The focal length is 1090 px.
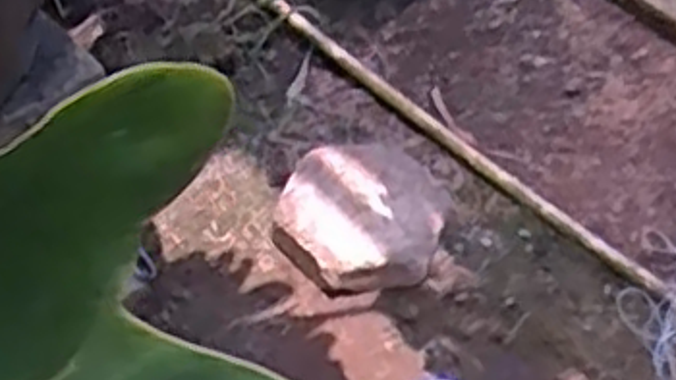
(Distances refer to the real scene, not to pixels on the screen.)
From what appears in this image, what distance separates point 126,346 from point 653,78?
1.505 m

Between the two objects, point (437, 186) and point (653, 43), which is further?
point (653, 43)

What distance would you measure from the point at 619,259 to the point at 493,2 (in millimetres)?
526

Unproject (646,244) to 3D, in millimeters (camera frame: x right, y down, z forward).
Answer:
(395, 69, 1393)

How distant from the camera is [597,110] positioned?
1.550 m

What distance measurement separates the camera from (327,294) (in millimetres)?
1307

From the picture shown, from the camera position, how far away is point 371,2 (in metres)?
1.677

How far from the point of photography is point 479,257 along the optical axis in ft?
4.534

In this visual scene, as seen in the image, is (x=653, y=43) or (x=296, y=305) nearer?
(x=296, y=305)

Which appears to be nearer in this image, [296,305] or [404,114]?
[296,305]

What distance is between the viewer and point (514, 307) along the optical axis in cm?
133.0

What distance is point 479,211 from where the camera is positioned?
1.424m

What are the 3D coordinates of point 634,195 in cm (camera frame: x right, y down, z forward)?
(39.8, 0.8, 146.0)

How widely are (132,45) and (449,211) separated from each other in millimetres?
514

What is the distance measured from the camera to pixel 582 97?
1568 millimetres

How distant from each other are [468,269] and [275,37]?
0.470 meters

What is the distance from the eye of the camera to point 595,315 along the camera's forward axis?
1326 mm

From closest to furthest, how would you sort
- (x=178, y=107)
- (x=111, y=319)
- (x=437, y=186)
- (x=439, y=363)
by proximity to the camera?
(x=178, y=107) → (x=111, y=319) → (x=439, y=363) → (x=437, y=186)

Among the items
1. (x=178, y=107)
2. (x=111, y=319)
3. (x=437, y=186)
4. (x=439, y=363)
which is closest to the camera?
(x=178, y=107)

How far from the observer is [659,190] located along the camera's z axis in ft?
4.800

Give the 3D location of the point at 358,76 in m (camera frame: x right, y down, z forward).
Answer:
(0.029, -0.161, 1.553)

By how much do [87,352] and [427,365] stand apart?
3.617ft
